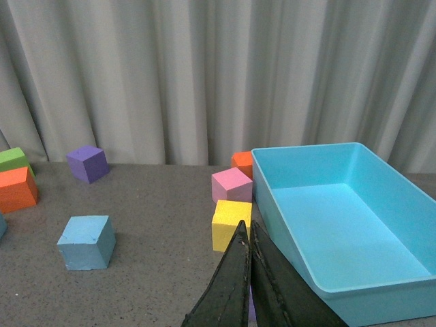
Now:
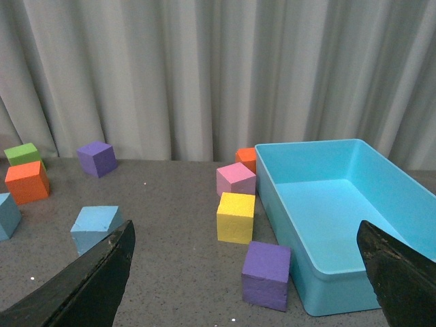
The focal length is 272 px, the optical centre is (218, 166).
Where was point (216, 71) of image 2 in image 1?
[211, 73]
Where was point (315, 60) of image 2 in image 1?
[312, 62]
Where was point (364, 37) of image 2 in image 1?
[364, 37]
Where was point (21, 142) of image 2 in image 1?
[8, 147]
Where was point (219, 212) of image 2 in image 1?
[214, 222]
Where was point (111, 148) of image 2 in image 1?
[102, 152]
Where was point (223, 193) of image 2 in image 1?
[219, 201]
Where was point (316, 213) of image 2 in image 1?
[315, 220]
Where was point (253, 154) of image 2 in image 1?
[250, 159]
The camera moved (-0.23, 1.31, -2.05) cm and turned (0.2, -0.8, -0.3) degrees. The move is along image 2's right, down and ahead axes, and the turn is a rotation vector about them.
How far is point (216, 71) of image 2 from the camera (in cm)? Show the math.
Match in image 1: (211, 73)
Lens distortion: small
Corrected for the turn = (211, 73) rotated by (-0.2, 0.8, 0.3) degrees = (215, 74)
Shift in y = 74 − 71 = 3 px, too small to triangulate
Depth by eye ≈ 63.7 cm
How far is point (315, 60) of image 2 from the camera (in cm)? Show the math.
Match in image 1: (312, 62)
Lens distortion: small
Corrected for the turn = (312, 62) rotated by (-0.2, 0.8, 0.3) degrees = (317, 63)
Shift in y = 63 − 60 = 3 px, too small to triangulate
Depth by eye ≈ 58.1 cm
